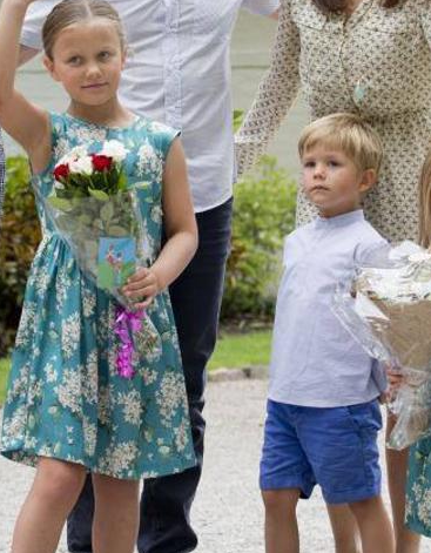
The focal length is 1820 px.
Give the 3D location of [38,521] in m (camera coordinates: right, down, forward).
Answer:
(-0.42, 0.59, 4.37)

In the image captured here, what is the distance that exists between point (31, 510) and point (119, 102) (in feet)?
3.51

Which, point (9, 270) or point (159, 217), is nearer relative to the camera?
point (159, 217)

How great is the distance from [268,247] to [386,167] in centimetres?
901

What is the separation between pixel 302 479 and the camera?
477 cm

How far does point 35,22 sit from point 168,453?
1.19 metres

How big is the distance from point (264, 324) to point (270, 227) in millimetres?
779

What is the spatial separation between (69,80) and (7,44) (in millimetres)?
202

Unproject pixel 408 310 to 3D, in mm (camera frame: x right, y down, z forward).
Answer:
(450, 79, 4273)

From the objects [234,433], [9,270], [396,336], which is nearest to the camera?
[396,336]

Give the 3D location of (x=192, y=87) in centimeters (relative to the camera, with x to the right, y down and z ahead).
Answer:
(-6, -50, 481)

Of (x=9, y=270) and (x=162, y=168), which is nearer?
(x=162, y=168)

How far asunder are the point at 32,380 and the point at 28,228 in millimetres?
6761

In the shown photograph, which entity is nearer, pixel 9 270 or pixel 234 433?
pixel 234 433

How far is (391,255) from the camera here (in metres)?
4.47

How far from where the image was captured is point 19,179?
1151 centimetres

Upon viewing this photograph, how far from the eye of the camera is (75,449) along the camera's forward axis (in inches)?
172

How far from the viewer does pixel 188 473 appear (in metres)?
5.03

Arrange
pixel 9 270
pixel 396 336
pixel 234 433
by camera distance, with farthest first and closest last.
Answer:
pixel 9 270 > pixel 234 433 > pixel 396 336

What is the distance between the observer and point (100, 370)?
4.48 meters

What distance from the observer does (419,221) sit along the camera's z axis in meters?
4.64

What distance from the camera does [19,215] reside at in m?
11.2

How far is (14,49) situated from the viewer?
4.34m
